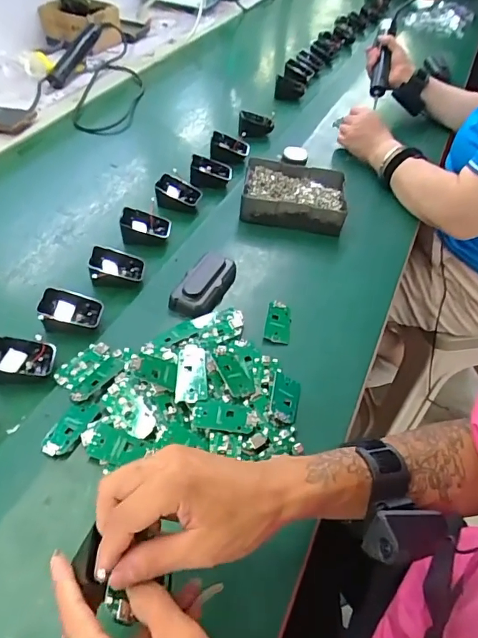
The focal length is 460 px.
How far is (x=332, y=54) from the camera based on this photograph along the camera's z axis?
1.244 m

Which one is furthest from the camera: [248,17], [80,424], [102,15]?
[248,17]

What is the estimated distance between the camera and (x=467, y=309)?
2.866 ft

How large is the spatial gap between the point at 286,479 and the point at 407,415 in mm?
818

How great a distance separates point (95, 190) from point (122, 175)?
0.179 ft

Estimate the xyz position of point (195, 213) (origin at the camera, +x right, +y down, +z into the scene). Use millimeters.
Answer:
(-69, -166, 722)

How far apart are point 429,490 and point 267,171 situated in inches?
21.54

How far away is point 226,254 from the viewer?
0.647 metres

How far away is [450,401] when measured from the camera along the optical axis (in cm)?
152.1

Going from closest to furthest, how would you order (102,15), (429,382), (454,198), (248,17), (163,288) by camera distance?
(163,288)
(454,198)
(429,382)
(102,15)
(248,17)

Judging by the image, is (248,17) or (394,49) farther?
(248,17)

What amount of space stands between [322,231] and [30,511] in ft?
1.740

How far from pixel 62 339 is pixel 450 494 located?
44.5 centimetres

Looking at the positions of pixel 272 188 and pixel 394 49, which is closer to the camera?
pixel 272 188

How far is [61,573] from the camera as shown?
0.963 ft

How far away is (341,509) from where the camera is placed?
1.129 ft

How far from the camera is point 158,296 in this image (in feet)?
1.964

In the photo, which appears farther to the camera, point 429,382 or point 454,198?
point 429,382

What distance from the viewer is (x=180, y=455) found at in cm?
30.8

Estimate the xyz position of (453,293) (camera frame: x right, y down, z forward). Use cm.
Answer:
(39.8, -4.8, 85.2)

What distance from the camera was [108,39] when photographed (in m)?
1.174

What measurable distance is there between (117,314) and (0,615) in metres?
0.323

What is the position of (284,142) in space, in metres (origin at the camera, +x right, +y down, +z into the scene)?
(0.109, -0.428, 1.114)
